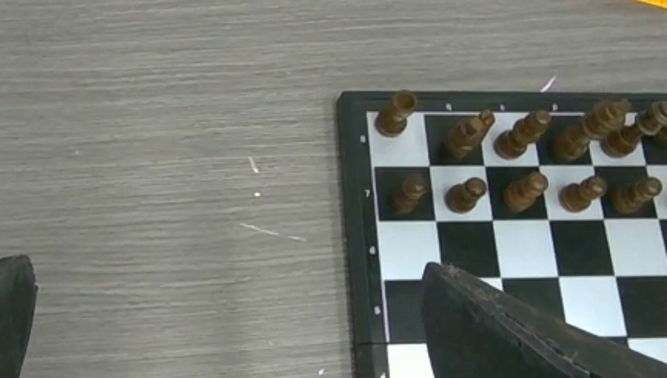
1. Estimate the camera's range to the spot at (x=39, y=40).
38.0 centimetres, roughly.
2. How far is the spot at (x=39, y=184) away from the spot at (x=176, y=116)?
They're about 8.7 centimetres apart.
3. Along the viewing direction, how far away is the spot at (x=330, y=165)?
It's roughly 38.9 centimetres from the lens.
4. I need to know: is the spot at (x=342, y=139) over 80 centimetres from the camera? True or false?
False
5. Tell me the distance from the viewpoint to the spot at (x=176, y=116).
Around 38.1 centimetres.
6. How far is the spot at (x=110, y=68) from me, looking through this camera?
38.2 centimetres or so.
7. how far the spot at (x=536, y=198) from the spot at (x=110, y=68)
I get 25.5 centimetres.
